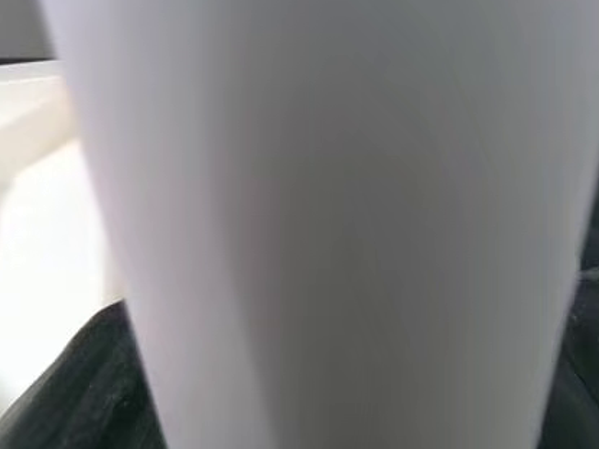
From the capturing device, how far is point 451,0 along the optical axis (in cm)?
4.6

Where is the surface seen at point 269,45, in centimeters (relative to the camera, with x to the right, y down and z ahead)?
(-0.2, -1.4, 4.6)

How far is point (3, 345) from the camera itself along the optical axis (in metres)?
0.231

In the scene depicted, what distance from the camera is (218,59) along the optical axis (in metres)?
0.048

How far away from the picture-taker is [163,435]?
0.230 ft

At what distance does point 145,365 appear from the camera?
6.9 cm

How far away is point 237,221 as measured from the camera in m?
0.052

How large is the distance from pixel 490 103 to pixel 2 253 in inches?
11.57

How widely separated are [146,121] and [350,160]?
19mm

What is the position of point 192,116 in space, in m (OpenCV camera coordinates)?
(-0.009, -0.009, 0.051)

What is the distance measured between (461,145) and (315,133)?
0.013 m

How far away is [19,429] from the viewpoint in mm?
63

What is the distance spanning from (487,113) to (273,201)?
0.020m

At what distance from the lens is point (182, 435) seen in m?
0.067

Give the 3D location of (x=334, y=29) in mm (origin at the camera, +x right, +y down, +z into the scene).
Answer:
(3, -15, 45)

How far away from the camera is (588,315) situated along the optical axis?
7.7cm
